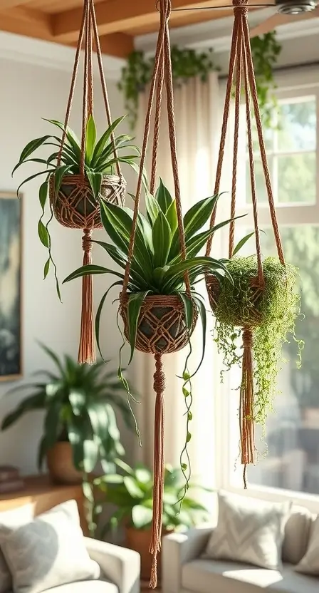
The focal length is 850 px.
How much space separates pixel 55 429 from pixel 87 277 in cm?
306

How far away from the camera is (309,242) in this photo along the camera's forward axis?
15.2ft

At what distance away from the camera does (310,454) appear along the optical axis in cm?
468

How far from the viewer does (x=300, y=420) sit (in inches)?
186

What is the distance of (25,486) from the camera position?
184 inches

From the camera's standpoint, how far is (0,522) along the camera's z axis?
402cm

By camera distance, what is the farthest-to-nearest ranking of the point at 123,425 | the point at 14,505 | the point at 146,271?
the point at 123,425
the point at 14,505
the point at 146,271

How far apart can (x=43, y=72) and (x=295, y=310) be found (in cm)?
380

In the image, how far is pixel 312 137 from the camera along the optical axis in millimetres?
4598

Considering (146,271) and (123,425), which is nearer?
(146,271)

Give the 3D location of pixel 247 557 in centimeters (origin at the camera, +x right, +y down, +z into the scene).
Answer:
(44, 130, 423)

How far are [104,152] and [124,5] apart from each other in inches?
117

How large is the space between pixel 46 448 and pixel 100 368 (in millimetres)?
713

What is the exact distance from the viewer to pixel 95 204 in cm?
167

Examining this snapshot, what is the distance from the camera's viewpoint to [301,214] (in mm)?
4609

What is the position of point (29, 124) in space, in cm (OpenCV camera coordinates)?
(-76, -100, 493)

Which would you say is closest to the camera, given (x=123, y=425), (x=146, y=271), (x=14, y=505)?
(x=146, y=271)

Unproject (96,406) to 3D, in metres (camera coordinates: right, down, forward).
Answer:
(-0.35, 0.61, 4.70)

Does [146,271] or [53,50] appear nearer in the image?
[146,271]

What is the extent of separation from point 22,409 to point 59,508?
63cm

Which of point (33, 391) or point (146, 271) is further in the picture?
point (33, 391)

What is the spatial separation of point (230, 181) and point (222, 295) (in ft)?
11.3

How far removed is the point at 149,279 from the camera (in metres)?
1.41
